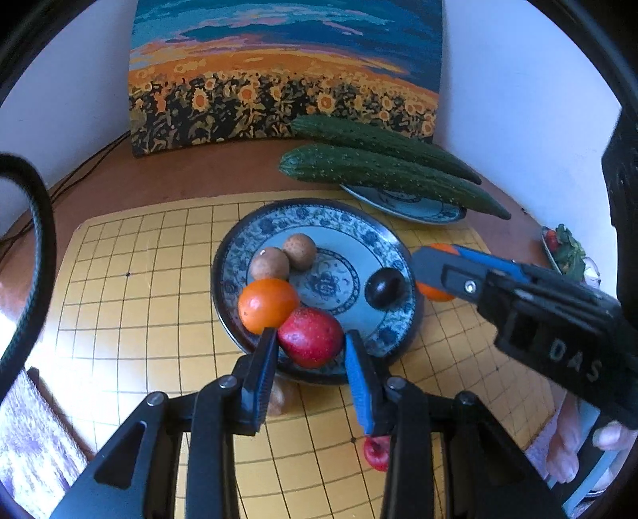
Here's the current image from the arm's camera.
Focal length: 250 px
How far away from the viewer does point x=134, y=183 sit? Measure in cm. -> I'd estimate 22.0cm.
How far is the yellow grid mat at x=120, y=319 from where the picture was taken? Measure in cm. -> Roughly 13.4cm from the viewpoint.
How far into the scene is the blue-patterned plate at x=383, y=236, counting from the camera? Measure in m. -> I'd say 0.199m.
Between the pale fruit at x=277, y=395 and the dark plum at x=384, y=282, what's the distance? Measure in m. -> Best guess: 0.094m.
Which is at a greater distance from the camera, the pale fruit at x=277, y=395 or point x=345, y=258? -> That would be point x=345, y=258.
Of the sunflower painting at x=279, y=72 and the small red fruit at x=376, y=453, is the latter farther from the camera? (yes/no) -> No.
